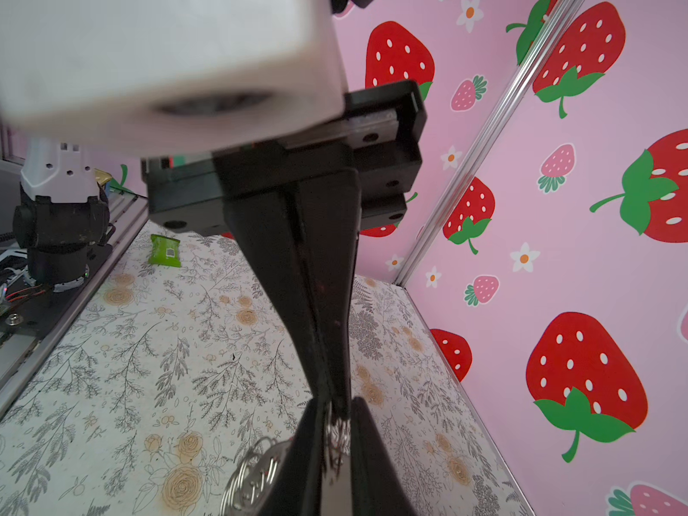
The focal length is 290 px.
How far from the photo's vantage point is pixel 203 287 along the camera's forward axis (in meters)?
0.548

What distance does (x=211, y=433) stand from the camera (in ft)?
1.190

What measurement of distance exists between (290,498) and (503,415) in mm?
675

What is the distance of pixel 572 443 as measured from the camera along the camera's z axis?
48.9cm

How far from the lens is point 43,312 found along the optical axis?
37.4 centimetres

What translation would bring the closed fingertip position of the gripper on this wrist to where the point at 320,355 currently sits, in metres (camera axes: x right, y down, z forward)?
(-0.004, -0.017, 0.005)

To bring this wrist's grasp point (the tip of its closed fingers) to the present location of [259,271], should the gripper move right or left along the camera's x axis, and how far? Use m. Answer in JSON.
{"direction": "left", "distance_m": 0.024}

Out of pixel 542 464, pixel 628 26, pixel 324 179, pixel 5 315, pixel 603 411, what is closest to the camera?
pixel 324 179

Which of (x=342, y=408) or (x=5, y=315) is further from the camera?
(x=5, y=315)

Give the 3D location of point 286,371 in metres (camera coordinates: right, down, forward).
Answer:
(-0.097, 0.176, 0.483)

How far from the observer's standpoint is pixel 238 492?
0.319 metres

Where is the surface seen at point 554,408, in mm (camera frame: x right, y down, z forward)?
(368, 246, 524)

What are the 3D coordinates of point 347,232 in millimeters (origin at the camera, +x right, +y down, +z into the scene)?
(1, -8, 95)

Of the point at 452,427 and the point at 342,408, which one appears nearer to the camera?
the point at 342,408

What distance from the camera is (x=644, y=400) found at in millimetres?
430

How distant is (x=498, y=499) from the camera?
1.566 ft

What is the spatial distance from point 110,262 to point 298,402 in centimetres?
39.4

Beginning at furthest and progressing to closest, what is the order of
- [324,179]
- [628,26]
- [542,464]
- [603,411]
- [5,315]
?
[628,26] > [542,464] > [603,411] > [5,315] > [324,179]

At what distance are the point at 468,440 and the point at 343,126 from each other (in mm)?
617

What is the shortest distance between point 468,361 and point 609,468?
0.907ft

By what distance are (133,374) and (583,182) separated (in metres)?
0.810

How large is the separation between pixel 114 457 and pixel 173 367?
114mm

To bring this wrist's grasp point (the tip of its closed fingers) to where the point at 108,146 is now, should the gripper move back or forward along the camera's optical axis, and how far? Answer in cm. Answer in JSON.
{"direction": "back", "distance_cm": 4.9}

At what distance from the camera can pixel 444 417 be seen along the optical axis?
0.564m

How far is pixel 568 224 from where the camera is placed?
1.882ft

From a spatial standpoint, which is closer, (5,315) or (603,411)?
(5,315)

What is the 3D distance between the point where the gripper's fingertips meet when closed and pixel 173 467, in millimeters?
337
